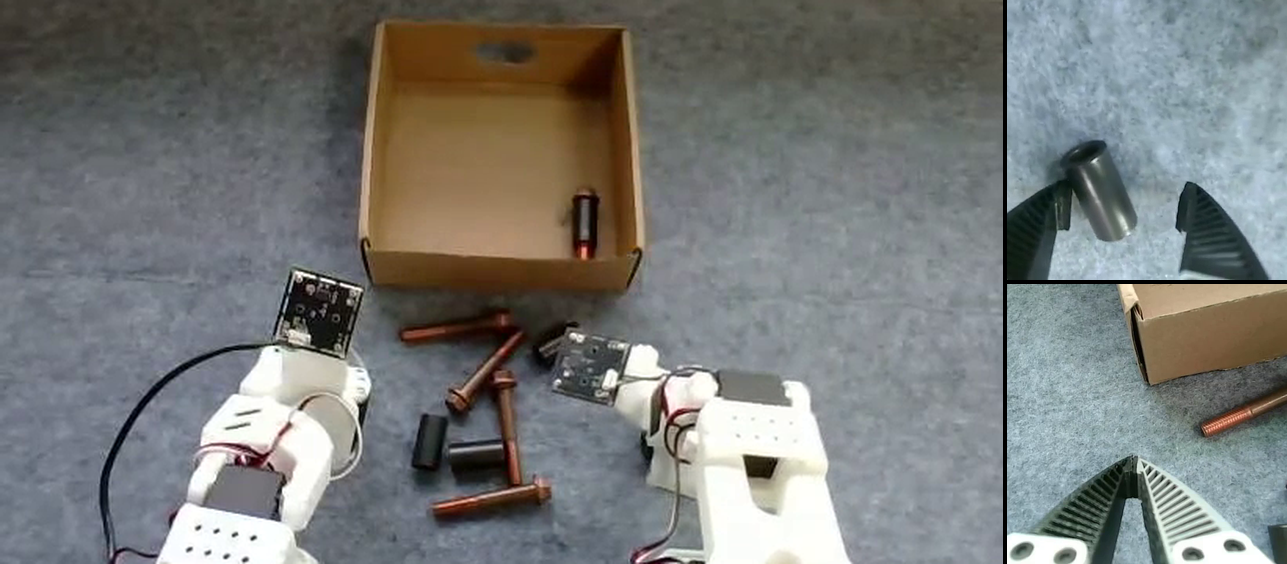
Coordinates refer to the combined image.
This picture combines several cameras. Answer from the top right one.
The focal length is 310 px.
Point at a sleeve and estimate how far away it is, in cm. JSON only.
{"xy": [1095, 180], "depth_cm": 11.3}
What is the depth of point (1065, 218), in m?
0.113
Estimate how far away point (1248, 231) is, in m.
0.150
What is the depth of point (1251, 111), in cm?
12.5
